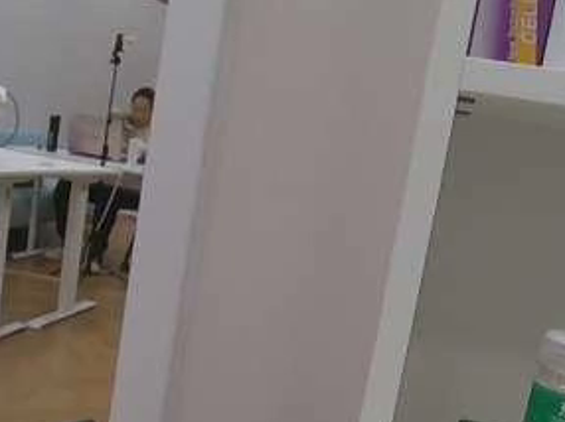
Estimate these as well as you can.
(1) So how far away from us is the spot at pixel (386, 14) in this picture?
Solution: 66.6cm
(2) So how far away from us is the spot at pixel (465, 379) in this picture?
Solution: 66.3cm
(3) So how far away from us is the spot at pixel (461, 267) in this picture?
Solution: 65.8cm
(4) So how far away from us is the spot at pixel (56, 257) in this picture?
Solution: 478.4cm
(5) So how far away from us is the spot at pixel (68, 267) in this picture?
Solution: 364.5cm
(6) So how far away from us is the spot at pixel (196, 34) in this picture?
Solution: 68.9cm
